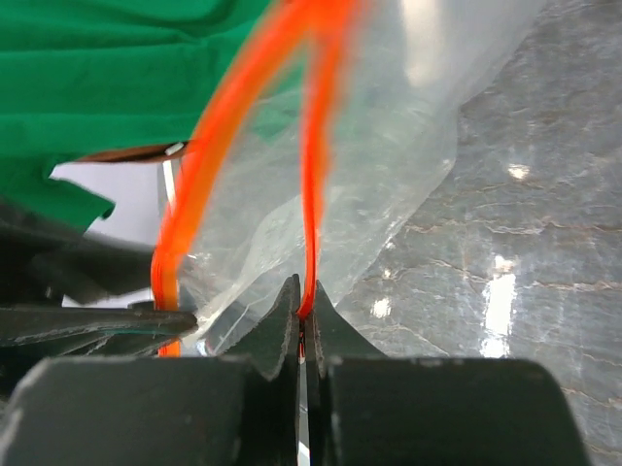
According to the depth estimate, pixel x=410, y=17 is 29.7 cm from the camera.
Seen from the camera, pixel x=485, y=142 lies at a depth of 27.0 cm.
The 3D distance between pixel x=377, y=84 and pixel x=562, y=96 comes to 14.7 cm.
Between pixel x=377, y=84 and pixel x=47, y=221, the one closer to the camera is pixel x=47, y=221.
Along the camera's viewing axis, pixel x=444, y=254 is 30.4 cm out.
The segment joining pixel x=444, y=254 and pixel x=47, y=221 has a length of 26.7 cm.
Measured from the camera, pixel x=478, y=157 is 27.5 cm away.
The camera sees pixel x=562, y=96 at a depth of 23.2 cm.
